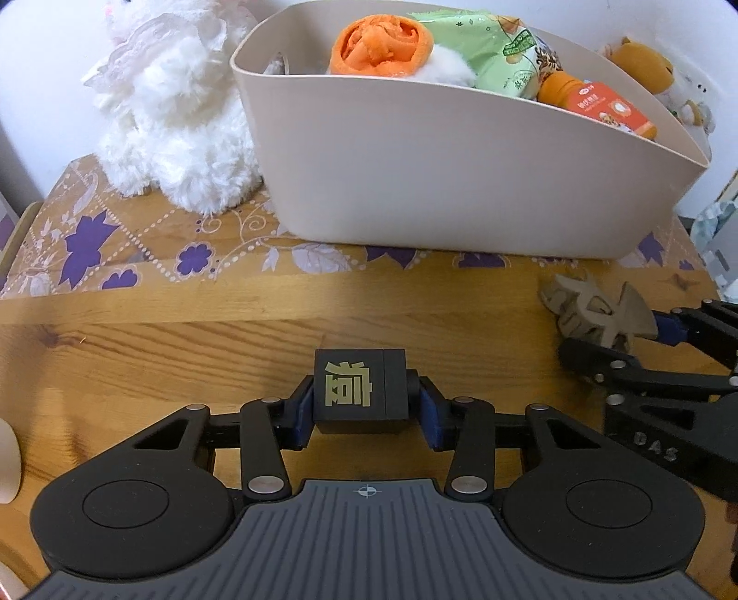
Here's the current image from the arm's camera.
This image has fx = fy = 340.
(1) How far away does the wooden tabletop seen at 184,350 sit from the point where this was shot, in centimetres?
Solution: The camera is separated from the wooden tabletop seen at 184,350 by 17.8 centimetres.
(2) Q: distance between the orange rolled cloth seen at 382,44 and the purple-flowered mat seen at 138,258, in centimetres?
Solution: Measured point to point, the orange rolled cloth seen at 382,44 and the purple-flowered mat seen at 138,258 are 21.0 centimetres apart.
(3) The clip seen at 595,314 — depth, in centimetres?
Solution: The distance from the camera to the clip seen at 595,314 is 16.6 centimetres.
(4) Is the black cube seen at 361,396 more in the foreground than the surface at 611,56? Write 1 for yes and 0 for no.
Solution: 1
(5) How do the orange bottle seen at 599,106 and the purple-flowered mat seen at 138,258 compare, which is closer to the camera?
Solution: Of the orange bottle seen at 599,106 and the purple-flowered mat seen at 138,258, the lower depth value goes to the orange bottle.
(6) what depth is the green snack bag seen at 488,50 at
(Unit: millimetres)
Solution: The distance from the camera to the green snack bag seen at 488,50 is 169 millimetres.
